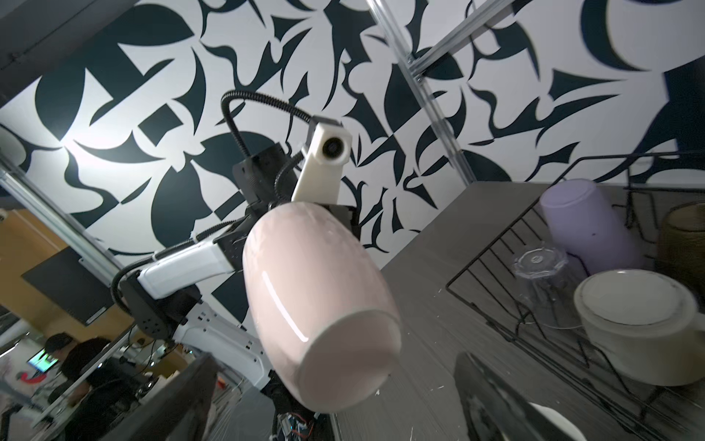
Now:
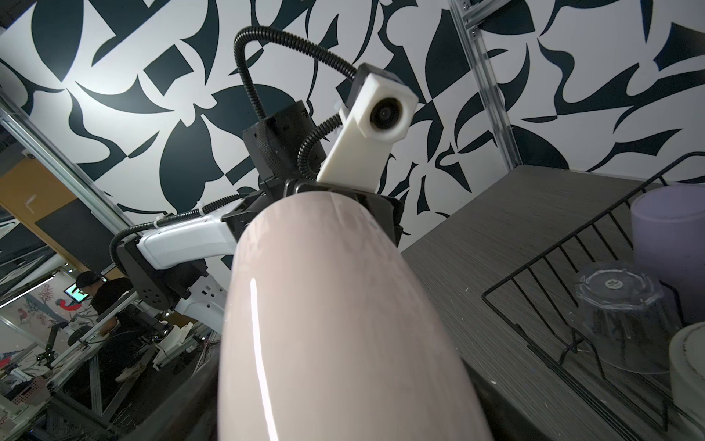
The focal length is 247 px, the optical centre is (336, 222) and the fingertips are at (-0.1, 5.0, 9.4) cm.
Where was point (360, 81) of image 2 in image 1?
[312, 128]
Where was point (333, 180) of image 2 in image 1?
[304, 197]
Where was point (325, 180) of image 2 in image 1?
[298, 198]
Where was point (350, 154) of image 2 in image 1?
[313, 177]
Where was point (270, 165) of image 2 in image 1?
[255, 192]
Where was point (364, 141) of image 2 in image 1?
[321, 167]
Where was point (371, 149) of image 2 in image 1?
[326, 172]
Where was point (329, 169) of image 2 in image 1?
[300, 189]
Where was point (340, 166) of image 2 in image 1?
[307, 186]
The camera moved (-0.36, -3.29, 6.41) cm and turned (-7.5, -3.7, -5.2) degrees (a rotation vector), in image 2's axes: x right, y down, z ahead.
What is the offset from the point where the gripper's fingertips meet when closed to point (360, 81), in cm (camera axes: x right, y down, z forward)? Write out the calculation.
Match in image 1: (312, 128)
Lens distortion: small, but non-square pixels can throw off triangulation
Estimated depth ≈ 15.9 cm
Right of the camera ≈ 1.5 cm
Down from the camera ≈ -8.6 cm
From the fingertips = (right, down, depth) − fingertips = (1.5, -8.6, 15.9) − (-0.1, 5.0, 9.4) = (1.6, -13.6, 6.5) cm
If I closed now, would that point be between the fingertips? no
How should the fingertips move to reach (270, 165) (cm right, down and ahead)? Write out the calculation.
Match in image 1: (255, 192)
Lens distortion: small, but non-square pixels can throw off triangulation
Estimated depth ≈ 23.7 cm
Right of the camera ≈ -6.4 cm
Down from the camera ≈ -5.1 cm
From the fingertips = (right, down, depth) − fingertips = (-6.4, -5.1, 23.7) − (-0.1, 5.0, 9.4) = (-6.3, -10.1, 14.3) cm
If I closed now, would that point be between the fingertips? no
